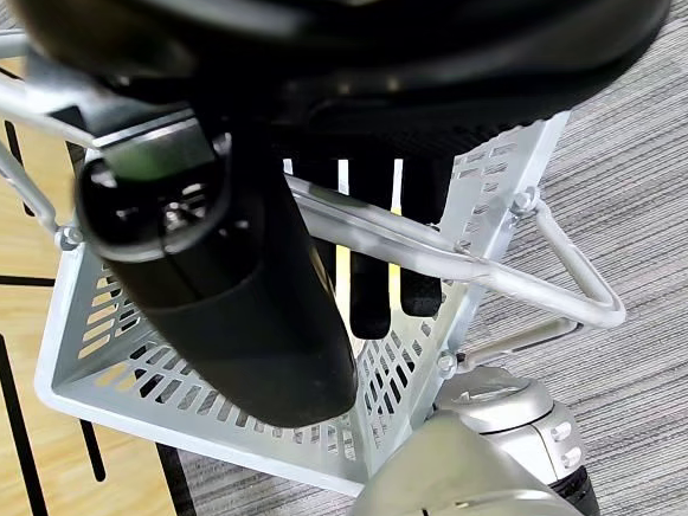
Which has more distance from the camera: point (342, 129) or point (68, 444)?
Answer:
point (68, 444)
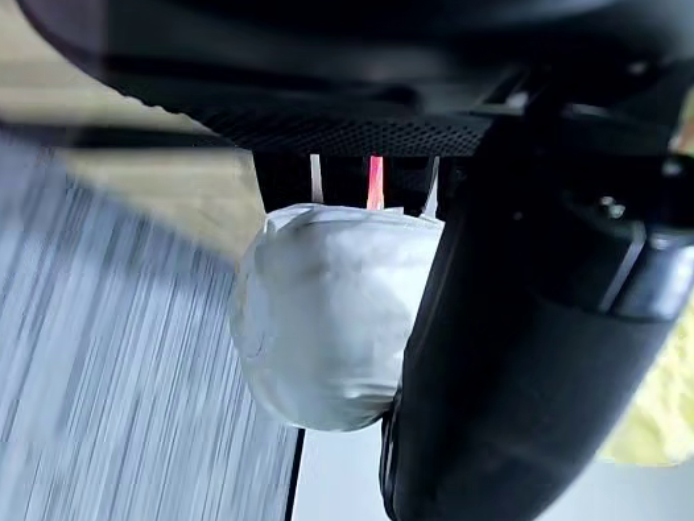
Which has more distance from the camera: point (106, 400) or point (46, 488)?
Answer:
point (106, 400)
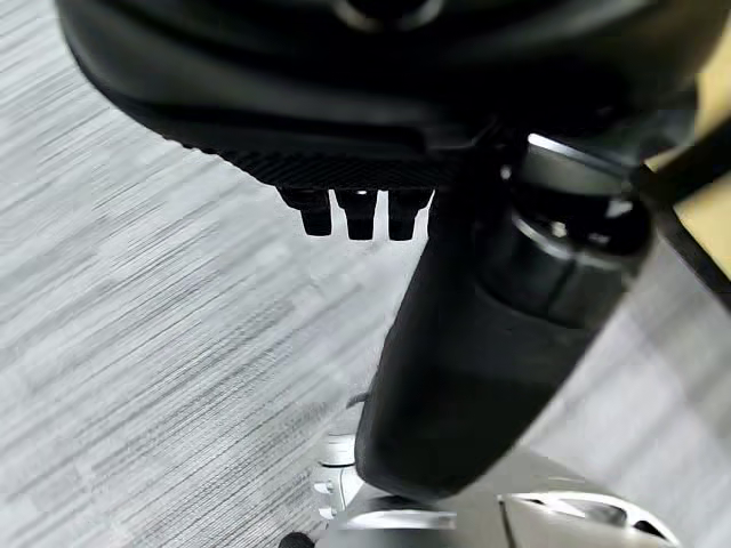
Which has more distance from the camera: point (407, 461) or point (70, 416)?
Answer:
point (70, 416)
